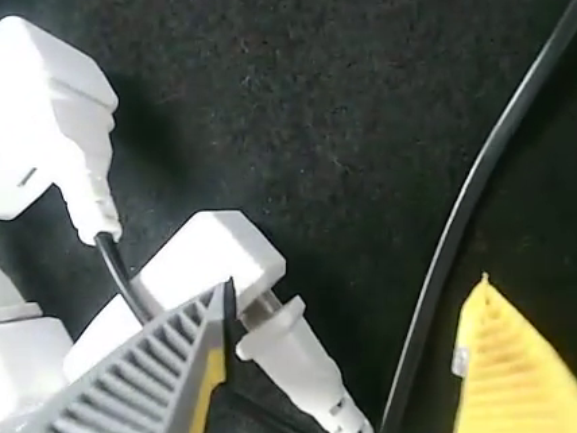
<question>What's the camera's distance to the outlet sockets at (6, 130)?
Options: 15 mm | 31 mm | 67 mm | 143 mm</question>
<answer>143 mm</answer>
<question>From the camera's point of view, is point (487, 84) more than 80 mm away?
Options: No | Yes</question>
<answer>Yes</answer>
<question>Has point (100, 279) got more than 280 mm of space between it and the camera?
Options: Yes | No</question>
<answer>No</answer>
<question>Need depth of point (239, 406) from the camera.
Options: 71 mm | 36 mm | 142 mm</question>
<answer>142 mm</answer>
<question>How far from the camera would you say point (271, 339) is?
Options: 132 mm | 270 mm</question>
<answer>132 mm</answer>
